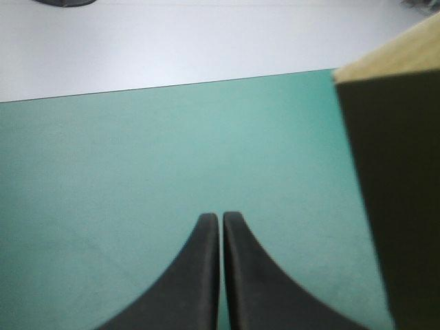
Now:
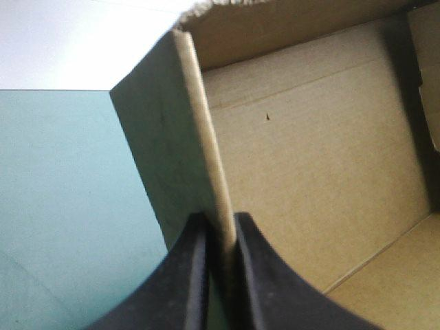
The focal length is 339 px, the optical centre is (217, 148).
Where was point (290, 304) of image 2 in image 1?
on the gripper
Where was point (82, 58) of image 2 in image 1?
[136, 61]
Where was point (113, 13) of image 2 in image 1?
[158, 16]
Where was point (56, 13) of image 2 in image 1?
[109, 22]
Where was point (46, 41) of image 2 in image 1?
[104, 49]
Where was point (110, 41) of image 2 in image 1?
[158, 42]
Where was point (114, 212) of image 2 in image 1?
[177, 194]
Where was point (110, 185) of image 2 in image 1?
[171, 171]
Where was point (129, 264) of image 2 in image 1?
hidden
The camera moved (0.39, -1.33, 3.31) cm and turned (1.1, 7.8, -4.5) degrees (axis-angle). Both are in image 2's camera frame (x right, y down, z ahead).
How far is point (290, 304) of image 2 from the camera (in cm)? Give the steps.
Match in image 1: it moves with the camera, so can't triangulate
Estimated depth ≈ 6.5 cm
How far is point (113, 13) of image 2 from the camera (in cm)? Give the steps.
Match in image 1: (158, 16)
Lens distortion: small
With the camera's turn undone = (158, 16) rotated by (-1.1, -7.8, 4.5) degrees = (120, 13)
Shift in x = 120 - 113 = 7 px, too small to triangulate
Estimated depth ≈ 69.4 cm
